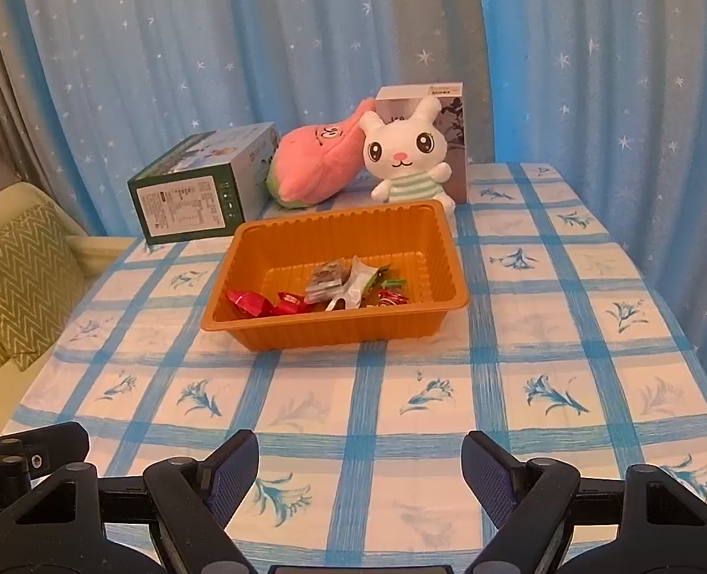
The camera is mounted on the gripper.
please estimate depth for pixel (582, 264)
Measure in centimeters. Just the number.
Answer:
55.2
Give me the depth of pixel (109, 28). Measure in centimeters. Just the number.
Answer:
99.3
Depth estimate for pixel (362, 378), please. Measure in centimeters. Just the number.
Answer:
45.3
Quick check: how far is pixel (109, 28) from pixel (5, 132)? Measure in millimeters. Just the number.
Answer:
666
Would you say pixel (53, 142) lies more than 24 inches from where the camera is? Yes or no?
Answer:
Yes.
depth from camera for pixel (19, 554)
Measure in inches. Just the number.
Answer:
1.9
